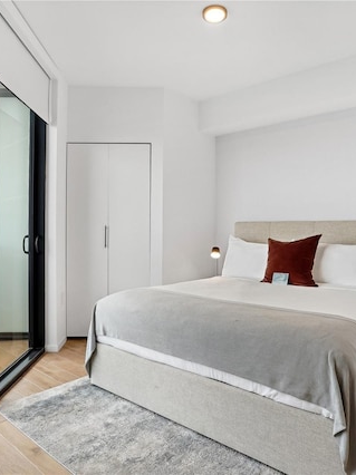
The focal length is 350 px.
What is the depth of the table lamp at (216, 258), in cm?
397.9
